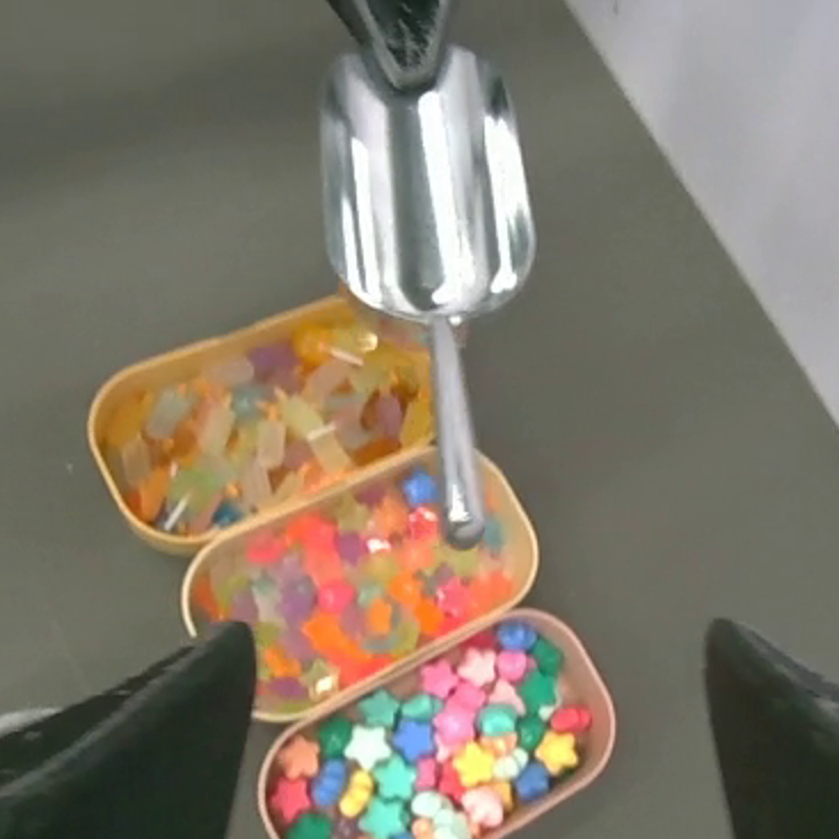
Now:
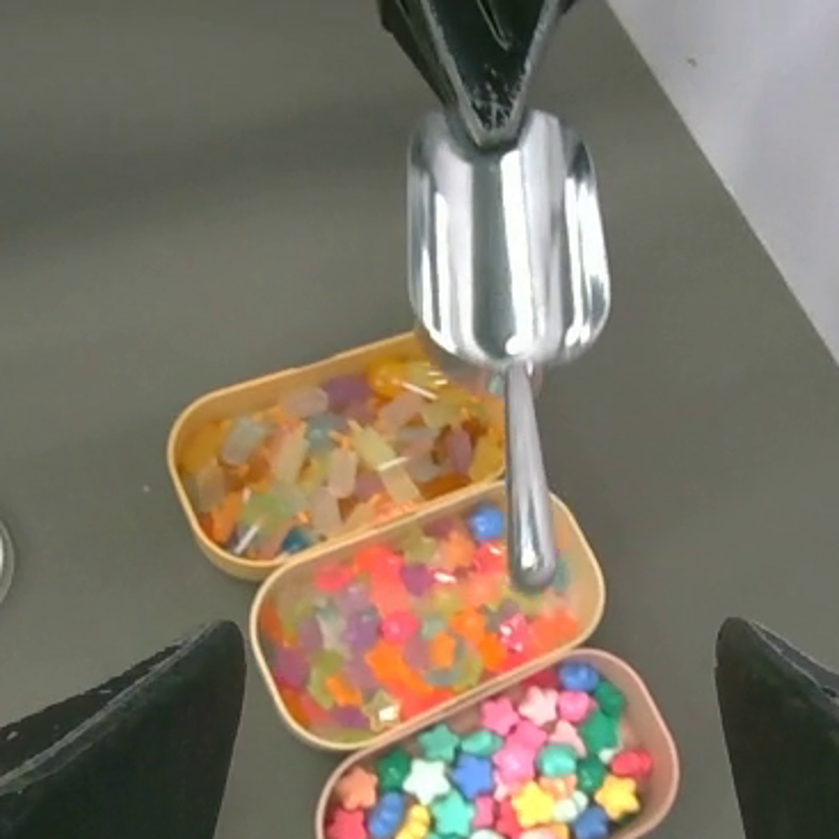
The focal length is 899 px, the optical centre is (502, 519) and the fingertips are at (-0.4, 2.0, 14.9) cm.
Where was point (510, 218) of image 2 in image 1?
[432, 162]
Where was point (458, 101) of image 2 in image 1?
[372, 41]
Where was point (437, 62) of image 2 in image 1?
[349, 1]
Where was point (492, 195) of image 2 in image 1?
[412, 138]
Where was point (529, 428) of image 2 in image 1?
[455, 383]
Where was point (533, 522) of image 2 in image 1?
[463, 480]
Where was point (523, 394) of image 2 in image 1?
[448, 348]
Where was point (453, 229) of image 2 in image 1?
[373, 175]
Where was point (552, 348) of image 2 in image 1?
[478, 297]
